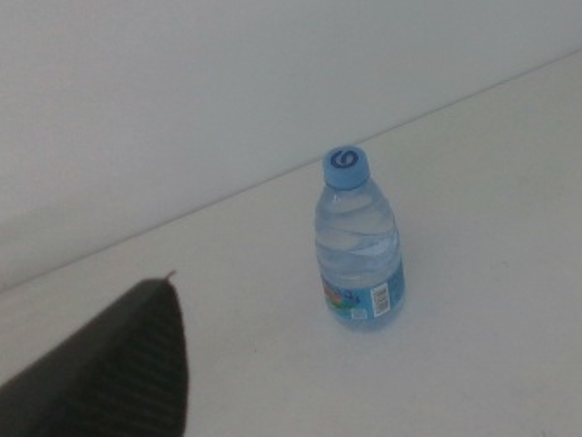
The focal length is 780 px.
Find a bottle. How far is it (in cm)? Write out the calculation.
Position in the image: (359, 238)
Edges: (316, 239), (397, 231)
Apparent span = √((397 − 316)² + (239 − 231)²) = 81 px
Actual span ≈ 5.8 cm
Depth = focal length × actual span / apparent span = 780 × 5.8 / 81 = 55.9 cm
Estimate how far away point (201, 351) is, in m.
0.62
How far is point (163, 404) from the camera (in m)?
0.11
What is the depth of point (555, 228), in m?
0.68
